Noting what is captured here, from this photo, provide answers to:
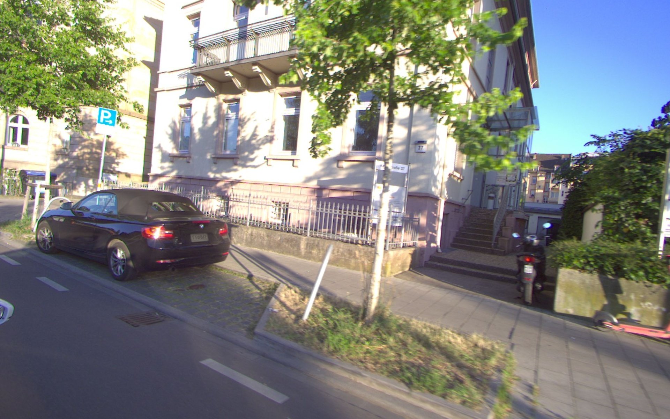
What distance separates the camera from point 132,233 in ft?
17.5

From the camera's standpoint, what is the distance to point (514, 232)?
1164cm

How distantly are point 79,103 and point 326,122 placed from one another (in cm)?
872

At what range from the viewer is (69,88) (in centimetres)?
890

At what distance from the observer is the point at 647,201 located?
6.38 meters

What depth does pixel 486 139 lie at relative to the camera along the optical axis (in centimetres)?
279

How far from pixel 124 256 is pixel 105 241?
65 centimetres

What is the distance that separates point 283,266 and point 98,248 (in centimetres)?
337

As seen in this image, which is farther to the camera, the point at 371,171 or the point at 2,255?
the point at 371,171

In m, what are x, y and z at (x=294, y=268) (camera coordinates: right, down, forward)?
(-0.90, 1.01, 7.31)

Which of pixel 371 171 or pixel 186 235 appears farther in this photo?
pixel 371 171

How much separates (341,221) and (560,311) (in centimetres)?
598

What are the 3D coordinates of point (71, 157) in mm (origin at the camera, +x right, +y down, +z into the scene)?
(-15526, -3435, 20194)

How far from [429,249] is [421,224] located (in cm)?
74

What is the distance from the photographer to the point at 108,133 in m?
8.99

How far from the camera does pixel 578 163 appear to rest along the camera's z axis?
38.7 feet

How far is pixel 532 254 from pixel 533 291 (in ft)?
2.76

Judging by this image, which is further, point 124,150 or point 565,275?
point 124,150

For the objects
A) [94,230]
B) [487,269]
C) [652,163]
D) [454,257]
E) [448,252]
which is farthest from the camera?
[448,252]

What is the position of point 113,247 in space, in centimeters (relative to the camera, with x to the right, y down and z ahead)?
(-367, 45, 567)

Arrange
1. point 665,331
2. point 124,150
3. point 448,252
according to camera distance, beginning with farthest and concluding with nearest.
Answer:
point 124,150 → point 448,252 → point 665,331

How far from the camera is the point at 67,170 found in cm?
2037

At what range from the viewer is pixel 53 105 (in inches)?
329
